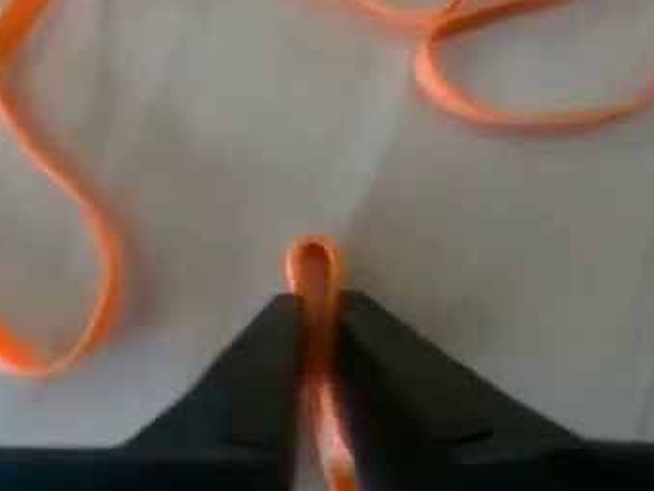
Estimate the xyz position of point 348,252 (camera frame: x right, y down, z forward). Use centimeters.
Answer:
(0.3, 0.1, 11.1)

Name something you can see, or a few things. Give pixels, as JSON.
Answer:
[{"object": "band", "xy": [309, 265]}]

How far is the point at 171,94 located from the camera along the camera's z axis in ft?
0.369

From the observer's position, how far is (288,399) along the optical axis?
69mm

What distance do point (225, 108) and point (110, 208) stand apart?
0.028 metres

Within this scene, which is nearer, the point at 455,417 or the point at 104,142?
the point at 455,417

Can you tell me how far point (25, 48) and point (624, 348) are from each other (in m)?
0.121

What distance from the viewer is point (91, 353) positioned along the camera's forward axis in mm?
111

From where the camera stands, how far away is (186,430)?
0.060 meters

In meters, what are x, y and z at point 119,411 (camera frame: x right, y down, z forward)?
(-0.038, 0.030, 0.111)

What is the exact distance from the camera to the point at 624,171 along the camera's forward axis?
11.0 centimetres

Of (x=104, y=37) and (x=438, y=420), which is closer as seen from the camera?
(x=438, y=420)

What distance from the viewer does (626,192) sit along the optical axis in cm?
11.0

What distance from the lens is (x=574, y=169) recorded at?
0.110 meters

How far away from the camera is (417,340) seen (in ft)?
0.285

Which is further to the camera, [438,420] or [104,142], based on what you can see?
[104,142]

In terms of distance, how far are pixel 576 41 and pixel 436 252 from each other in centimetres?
4.4

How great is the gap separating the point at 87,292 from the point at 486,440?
0.078 meters
